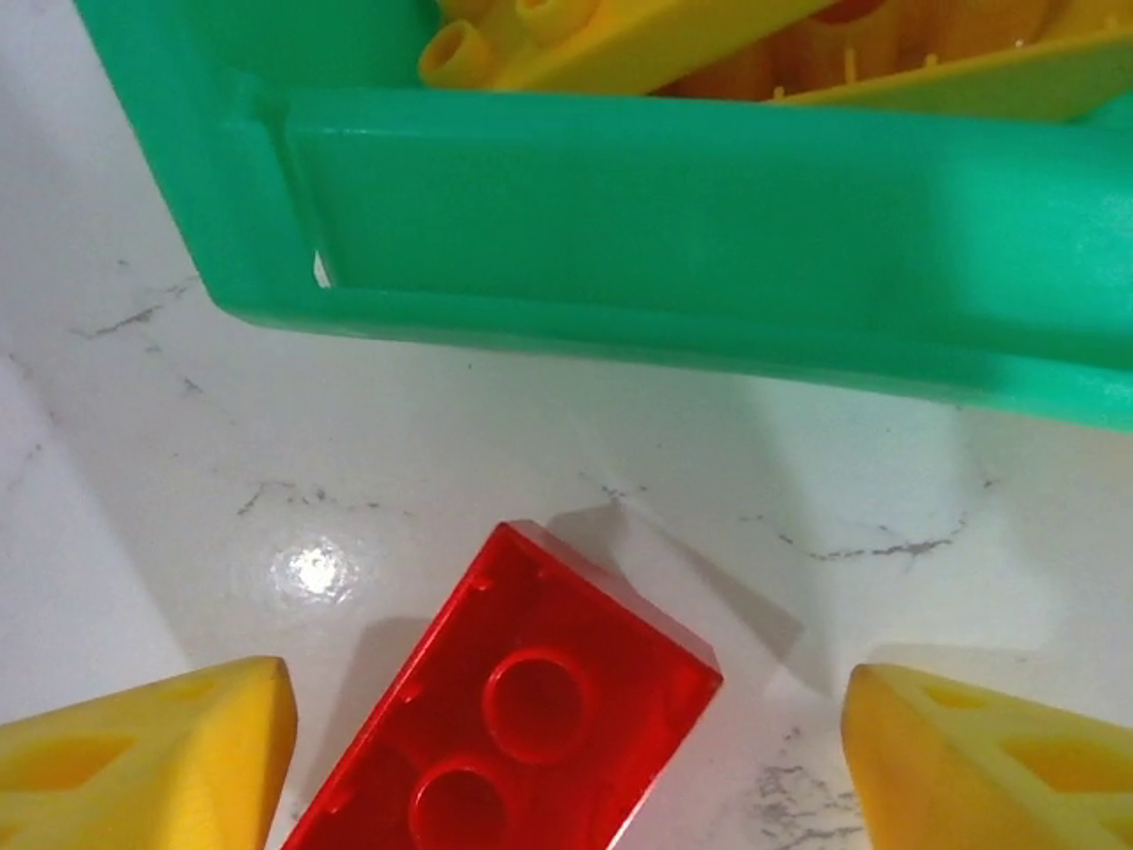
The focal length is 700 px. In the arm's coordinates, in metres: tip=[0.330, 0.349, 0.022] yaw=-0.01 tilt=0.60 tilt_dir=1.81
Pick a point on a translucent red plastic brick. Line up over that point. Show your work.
Translucent red plastic brick: pixel (516, 710)
Going straight down, the gripper lands at: (570, 699)
Error right in the picture ≈ -0.005 m
Error up in the picture ≈ 0.001 m
Picture right, in the arm's axes = (cos(yaw), sin(yaw)) = (cos(-0.01), sin(-0.01)) = (1.000, -0.010)
Picture up, in the arm's axes = (-sin(yaw), cos(yaw)) = (0.010, 1.000)
Move = error right × picture right + error up × picture up = -0.005 × (1.000, -0.010) + 0.001 × (0.010, 1.000) = (-0.005, 0.001) m
Goal = tip + move = (0.330, 0.349) + (-0.005, 0.001) = (0.325, 0.350) m
Length of the move = √((-0.005)² + 0.001²) = 0.005 m
Lined up to begin with (within 0.02 m)? 0.005 < 0.02, so yes
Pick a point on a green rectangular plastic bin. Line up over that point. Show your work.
Green rectangular plastic bin: pixel (709, 232)
Going straight down, the gripper lands at: (570, 699)
Error right in the picture ≈ 0.017 m
Error up in the picture ≈ 0.050 m
Picture right, in the arm's axes = (cos(yaw), sin(yaw)) = (cos(-0.01), sin(-0.01)) = (1.000, -0.010)
Picture up, in the arm's axes = (-sin(yaw), cos(yaw)) = (0.010, 1.000)
Move = error right × picture right + error up × picture up = 0.017 × (1.000, -0.010) + 0.050 × (0.010, 1.000) = (0.018, 0.050) m
Goal = tip + move = (0.330, 0.349) + (0.018, 0.050) = (0.348, 0.399) m
Length of the move = √(0.018² + 0.050²) = 0.053 m
Lined up to begin with (within 0.02 m)? 0.053 ≥ 0.02, so no
